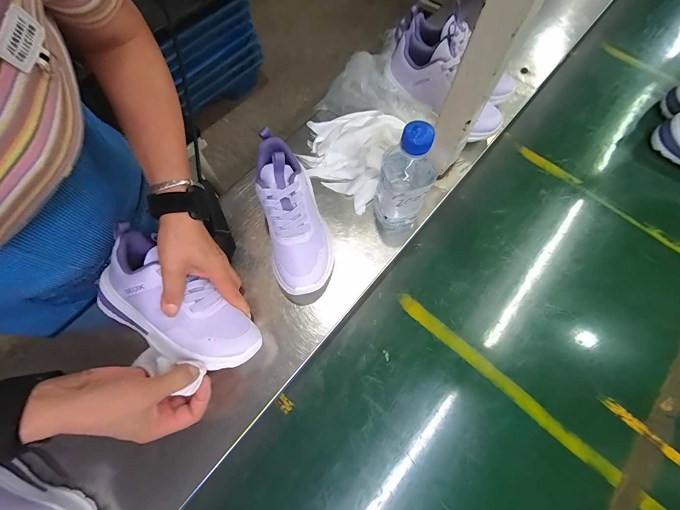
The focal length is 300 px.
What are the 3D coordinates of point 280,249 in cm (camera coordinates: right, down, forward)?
(-7.4, -0.6, 36.8)

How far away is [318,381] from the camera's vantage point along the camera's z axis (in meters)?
0.39

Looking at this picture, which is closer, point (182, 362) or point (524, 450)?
point (182, 362)

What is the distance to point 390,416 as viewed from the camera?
0.37m

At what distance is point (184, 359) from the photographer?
1.001 feet

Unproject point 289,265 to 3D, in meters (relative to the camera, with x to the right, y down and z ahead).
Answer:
(-0.063, 0.012, 0.366)

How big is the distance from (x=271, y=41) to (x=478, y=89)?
1.74m

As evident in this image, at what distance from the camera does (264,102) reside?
144.3cm

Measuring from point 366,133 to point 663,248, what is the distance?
1.598ft

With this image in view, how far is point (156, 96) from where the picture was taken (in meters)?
0.30

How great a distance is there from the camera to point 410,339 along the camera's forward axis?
409mm

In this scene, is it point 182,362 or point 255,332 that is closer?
point 182,362

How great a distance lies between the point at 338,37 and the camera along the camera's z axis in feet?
5.30

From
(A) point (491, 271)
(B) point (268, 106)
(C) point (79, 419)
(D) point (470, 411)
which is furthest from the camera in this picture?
(B) point (268, 106)

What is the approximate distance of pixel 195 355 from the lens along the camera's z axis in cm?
30.8

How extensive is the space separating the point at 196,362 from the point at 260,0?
211.8 cm

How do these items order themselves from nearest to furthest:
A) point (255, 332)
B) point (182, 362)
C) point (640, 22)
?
point (182, 362)
point (255, 332)
point (640, 22)

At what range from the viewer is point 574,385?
15.24 inches

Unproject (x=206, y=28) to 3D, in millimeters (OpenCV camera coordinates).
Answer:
(-540, -914, 1198)

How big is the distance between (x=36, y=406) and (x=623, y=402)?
2.035 feet

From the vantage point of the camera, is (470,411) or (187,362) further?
(470,411)

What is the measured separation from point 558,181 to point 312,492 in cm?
58.5

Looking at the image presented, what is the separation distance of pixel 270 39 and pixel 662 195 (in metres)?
1.83
